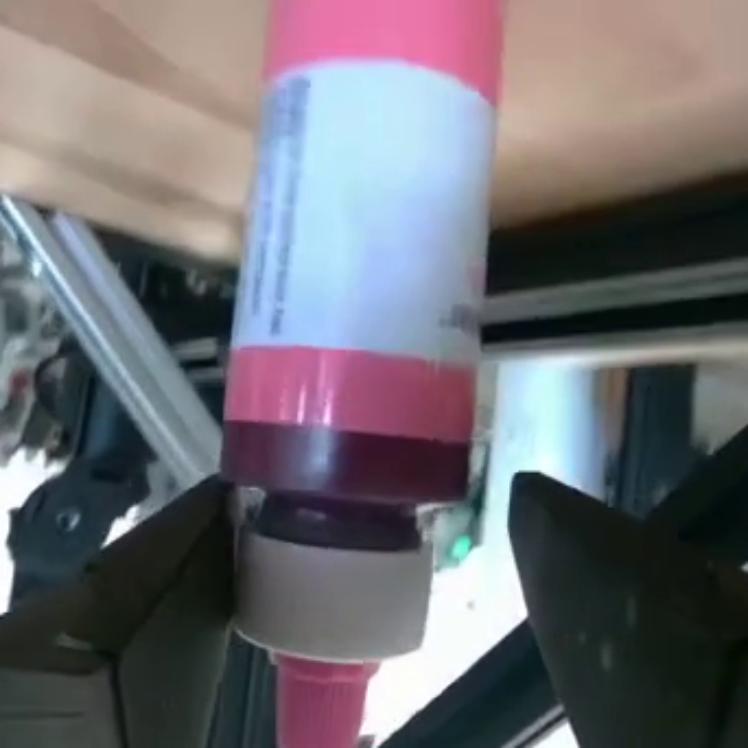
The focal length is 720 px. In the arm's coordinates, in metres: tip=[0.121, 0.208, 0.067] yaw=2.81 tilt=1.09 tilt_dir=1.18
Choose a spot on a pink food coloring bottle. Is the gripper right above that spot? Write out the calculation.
Pink food coloring bottle: at (372, 241)
Going straight down, the gripper lands at: (445, 51)
Gap right in the picture ≈ -0.009 m
Gap up in the picture ≈ 0.032 m (measured in the arm's xy plane; from this camera angle, the point appears below the landing spot)
Picture right, in the arm's axes = (cos(yaw), sin(yaw)) = (cos(2.81), sin(2.81)) = (-0.946, 0.326)
Picture up, in the arm's axes = (-sin(yaw), cos(yaw)) = (-0.326, -0.946)
Move = gap right × picture right + gap up × picture up = -0.009 × (-0.946, 0.326) + 0.032 × (-0.326, -0.946) = (-0.002, -0.033) m
Target = tip + move = (0.121, 0.208) + (-0.002, -0.033) = (0.119, 0.175) m
Length of the move = √((-0.002)² + (-0.033)²) = 0.033 m
Lined up (within 0.02 m)? 0.033 ≥ 0.02, so no
